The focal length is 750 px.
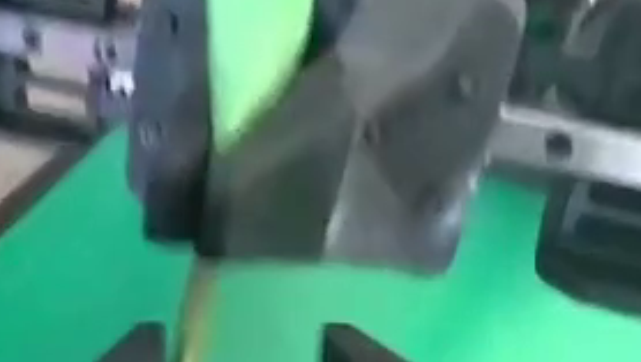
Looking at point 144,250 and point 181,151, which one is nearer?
point 181,151

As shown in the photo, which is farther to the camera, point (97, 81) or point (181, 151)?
point (97, 81)

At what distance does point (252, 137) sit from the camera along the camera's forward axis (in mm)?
108

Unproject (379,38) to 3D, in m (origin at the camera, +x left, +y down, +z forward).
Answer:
(-0.010, -0.025, 0.140)

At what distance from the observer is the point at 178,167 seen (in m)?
0.10

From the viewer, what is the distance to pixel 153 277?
47.8cm

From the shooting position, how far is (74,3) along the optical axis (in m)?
0.18

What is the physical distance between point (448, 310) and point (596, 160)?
1.234 feet

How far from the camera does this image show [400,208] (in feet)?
0.48

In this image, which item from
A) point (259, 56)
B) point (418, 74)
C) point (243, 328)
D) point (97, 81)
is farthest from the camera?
point (243, 328)

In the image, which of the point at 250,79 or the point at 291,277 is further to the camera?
the point at 291,277

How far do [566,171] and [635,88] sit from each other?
2.0cm

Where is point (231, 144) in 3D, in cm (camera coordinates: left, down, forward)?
(1.3, -0.5, 10.6)

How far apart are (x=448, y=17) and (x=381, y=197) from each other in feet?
0.11

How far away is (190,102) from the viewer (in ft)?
0.35

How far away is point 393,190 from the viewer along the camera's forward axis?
0.471 ft

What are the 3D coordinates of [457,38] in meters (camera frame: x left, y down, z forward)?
(-0.023, -0.025, 0.142)

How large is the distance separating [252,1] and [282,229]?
0.03 metres

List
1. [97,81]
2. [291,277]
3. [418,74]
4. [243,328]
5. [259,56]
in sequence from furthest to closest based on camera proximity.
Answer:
[291,277] > [243,328] > [97,81] > [418,74] > [259,56]

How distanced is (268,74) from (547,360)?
17.75 inches

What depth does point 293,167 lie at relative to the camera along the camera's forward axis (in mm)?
110

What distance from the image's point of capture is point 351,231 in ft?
0.42

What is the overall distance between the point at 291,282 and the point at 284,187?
0.41m
